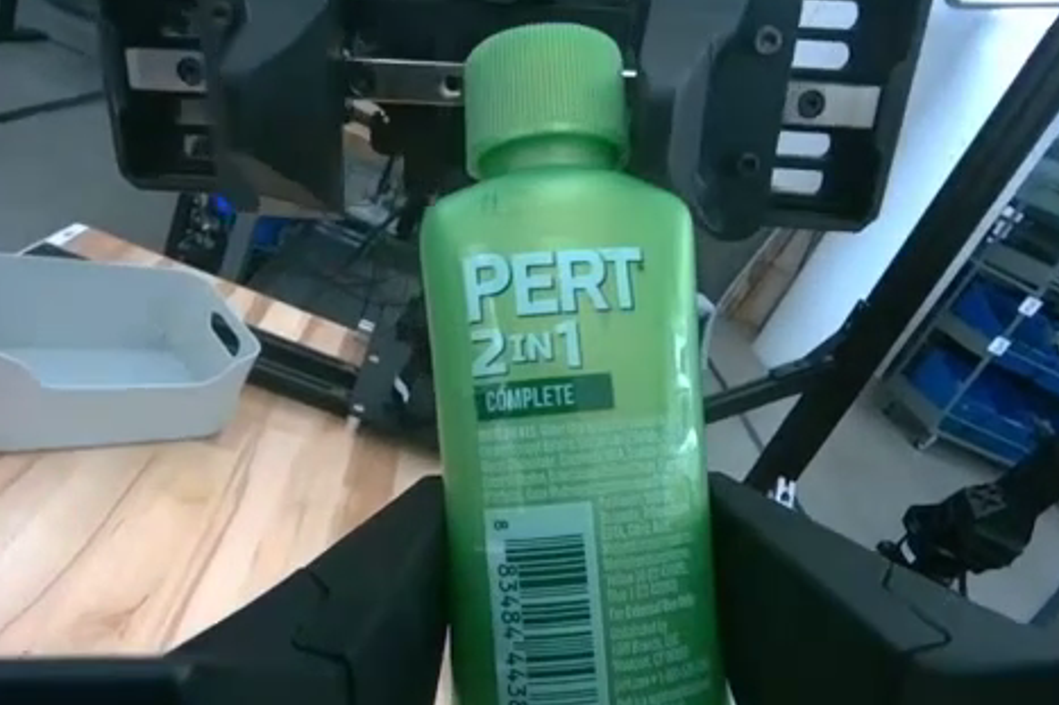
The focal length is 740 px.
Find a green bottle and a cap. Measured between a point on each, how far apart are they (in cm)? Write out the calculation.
Green bottle: pixel (561, 243), depth ≈ 8.7 cm
Cap: pixel (545, 69), depth ≈ 9.2 cm
Offset across the image ≈ 2.3 cm
Depth offset = 9.2 − 8.7 = 0.5 cm
Distance = √(offset across the image² + depth offset²) = √(2.3² + 0.5²) = 2.4 cm
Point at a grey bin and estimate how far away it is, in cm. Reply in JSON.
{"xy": [96, 352], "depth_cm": 61.6}
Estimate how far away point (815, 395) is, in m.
0.704
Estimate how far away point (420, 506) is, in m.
0.093
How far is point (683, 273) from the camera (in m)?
0.092
